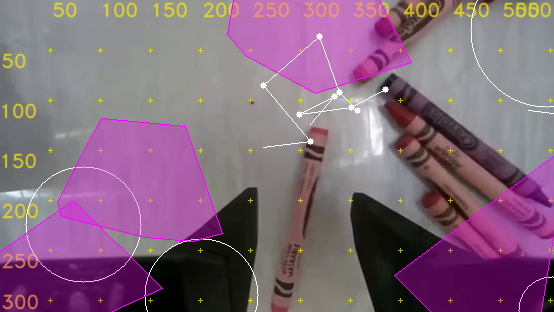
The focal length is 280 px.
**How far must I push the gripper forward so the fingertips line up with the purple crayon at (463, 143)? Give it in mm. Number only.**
19

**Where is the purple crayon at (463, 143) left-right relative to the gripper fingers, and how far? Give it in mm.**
70 right

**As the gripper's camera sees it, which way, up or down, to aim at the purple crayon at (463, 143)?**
up

